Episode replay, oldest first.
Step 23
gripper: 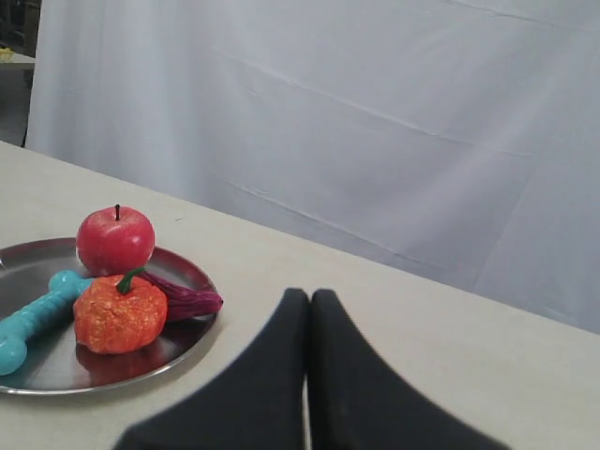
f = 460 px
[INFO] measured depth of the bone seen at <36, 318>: 16.2 inches.
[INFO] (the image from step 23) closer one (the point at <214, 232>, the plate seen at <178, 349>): The plate seen at <178, 349>.
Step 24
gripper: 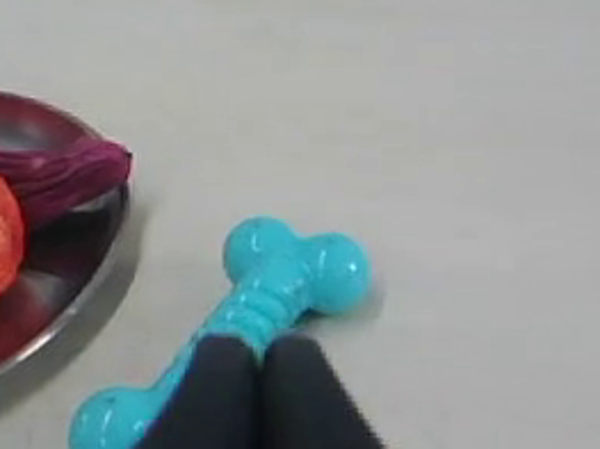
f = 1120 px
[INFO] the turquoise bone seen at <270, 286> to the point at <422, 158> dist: 5.4 inches.
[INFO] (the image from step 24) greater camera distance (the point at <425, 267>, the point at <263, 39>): The point at <263, 39>.
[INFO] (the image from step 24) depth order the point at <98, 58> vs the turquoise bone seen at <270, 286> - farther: The point at <98, 58>.
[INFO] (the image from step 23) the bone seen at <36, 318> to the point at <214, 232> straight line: 12.2 inches.
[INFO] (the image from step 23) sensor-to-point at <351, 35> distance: 35.0 inches.
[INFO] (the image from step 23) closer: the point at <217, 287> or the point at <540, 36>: The point at <217, 287>.
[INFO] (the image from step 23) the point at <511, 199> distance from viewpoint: 34.7 inches.
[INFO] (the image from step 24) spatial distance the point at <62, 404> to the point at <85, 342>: 1.2 inches.
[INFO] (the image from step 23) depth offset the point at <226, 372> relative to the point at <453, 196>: -33.1 inches.
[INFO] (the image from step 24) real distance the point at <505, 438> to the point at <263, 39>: 12.4 inches.
